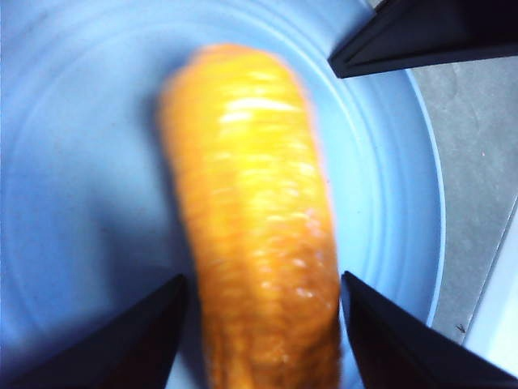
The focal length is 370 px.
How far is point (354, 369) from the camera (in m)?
0.143
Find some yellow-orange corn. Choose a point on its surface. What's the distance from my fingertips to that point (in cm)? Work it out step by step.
Where the fingertips would meet: pixel (268, 283), depth ≈ 12.3 cm
Yellow-orange corn: pixel (251, 220), depth ≈ 10.9 cm
Forward = object depth - fingertip depth = 10.9 - 12.3 = -1.4 cm
Right of the fingertips ≈ -0.5 cm
Down from the fingertips ≈ -2.2 cm
Total distance = sqrt(forward^2 + right^2 + down^2) = sqrt((-1.4)^2 + (-0.5)^2 + (-2.2)^2) = 2.7 cm
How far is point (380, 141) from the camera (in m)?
0.194
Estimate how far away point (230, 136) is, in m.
0.113
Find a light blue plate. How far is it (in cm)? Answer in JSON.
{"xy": [81, 162], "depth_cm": 13.4}
